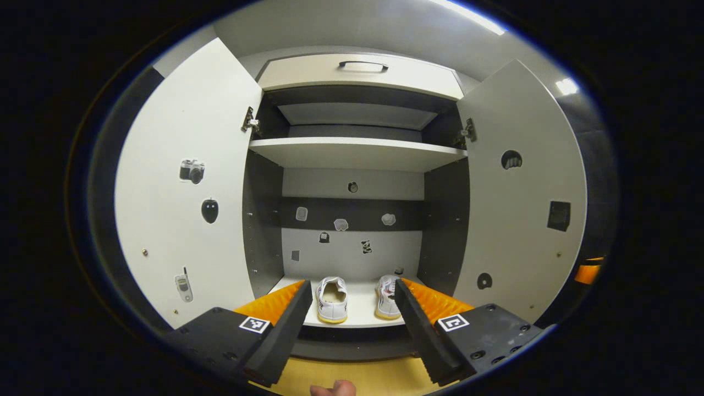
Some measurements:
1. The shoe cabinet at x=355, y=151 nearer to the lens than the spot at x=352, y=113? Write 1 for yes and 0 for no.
1
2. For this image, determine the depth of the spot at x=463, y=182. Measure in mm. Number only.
337
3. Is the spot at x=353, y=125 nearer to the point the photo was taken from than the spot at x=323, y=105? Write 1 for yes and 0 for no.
0
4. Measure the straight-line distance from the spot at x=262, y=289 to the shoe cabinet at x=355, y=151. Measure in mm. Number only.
467
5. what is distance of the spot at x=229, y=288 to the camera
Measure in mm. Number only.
220
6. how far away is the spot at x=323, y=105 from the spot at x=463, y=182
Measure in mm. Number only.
424
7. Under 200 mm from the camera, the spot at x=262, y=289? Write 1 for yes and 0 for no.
0
